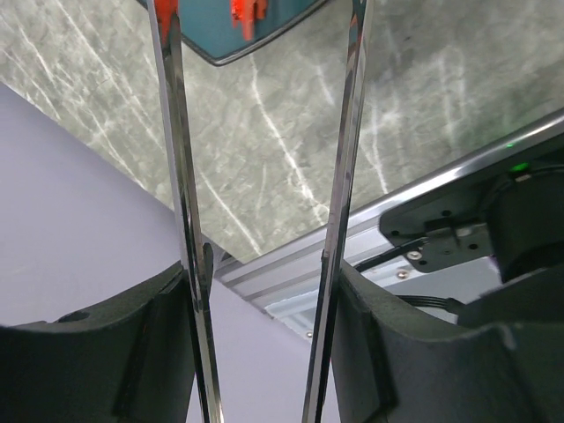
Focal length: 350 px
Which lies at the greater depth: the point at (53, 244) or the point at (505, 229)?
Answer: the point at (53, 244)
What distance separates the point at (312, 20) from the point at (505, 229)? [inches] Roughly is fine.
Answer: 6 inches
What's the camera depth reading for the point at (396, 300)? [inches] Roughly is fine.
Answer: 4 inches
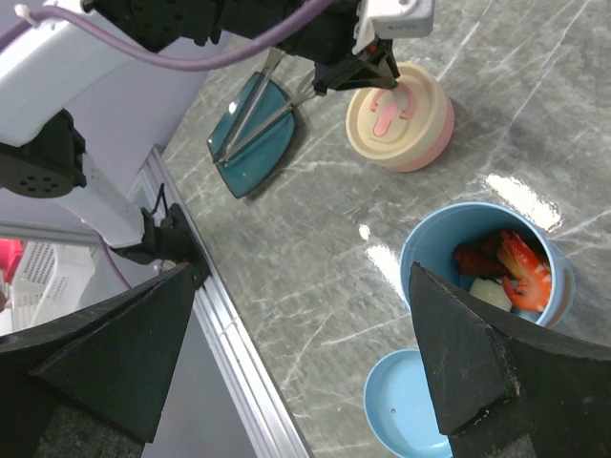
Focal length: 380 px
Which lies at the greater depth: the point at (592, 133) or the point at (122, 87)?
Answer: the point at (122, 87)
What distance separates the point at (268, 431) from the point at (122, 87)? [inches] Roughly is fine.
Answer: 28 inches
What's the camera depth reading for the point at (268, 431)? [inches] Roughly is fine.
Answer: 22 inches
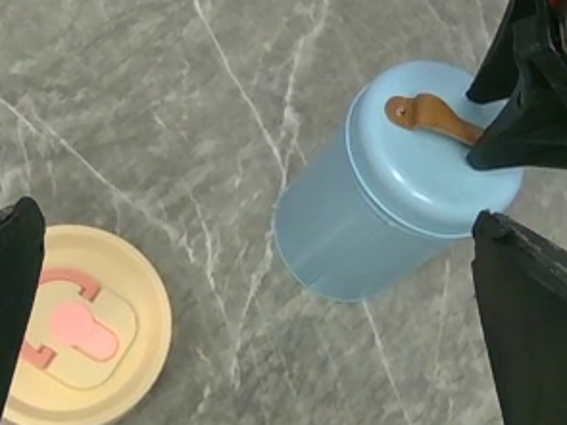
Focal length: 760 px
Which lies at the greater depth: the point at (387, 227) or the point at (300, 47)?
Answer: the point at (300, 47)
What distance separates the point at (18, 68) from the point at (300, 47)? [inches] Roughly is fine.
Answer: 9 inches
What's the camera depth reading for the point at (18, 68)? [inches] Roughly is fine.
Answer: 21 inches
